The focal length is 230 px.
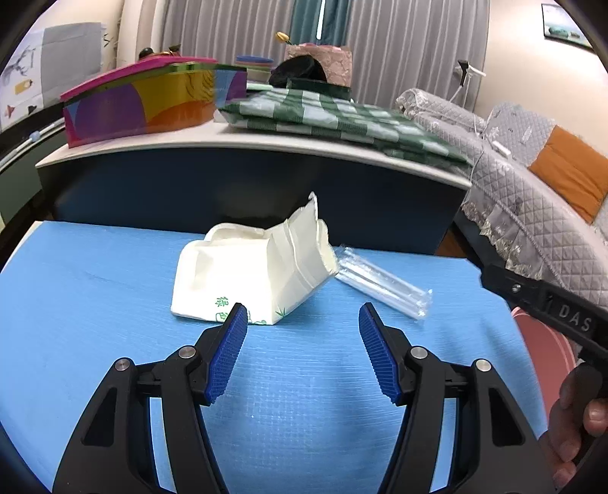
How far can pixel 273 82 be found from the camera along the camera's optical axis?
19.55 inches

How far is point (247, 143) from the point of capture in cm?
17.4

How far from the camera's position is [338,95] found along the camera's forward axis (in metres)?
0.401

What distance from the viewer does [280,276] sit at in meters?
0.171

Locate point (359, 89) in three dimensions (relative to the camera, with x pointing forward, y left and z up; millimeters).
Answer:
(1592, -458, 1328)

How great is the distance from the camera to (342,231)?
230 mm

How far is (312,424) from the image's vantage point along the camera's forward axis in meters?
0.115

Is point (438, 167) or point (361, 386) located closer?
point (361, 386)

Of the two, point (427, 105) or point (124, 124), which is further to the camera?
point (427, 105)

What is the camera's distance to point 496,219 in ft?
1.964

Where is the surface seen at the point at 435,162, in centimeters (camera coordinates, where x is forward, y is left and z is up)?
(19.5, -13.0, 8.4)

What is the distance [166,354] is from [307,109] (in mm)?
231

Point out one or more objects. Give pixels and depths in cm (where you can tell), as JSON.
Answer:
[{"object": "crushed white paper carton", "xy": [251, 269], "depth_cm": 19.2}, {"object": "green checked cloth", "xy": [334, 117], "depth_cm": 18.4}, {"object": "clear plastic wrapper", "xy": [384, 282]}, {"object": "blue mat", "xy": [114, 304], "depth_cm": 14.9}, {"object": "desk", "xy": [236, 140], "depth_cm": 17.5}, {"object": "colourful box", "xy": [144, 102], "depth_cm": 16.5}]

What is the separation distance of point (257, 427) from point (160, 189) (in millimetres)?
221

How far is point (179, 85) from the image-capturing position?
16.6cm

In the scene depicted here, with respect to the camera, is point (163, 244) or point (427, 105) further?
point (427, 105)

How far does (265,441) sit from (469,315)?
0.218 metres

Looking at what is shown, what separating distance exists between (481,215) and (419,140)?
73.0 cm
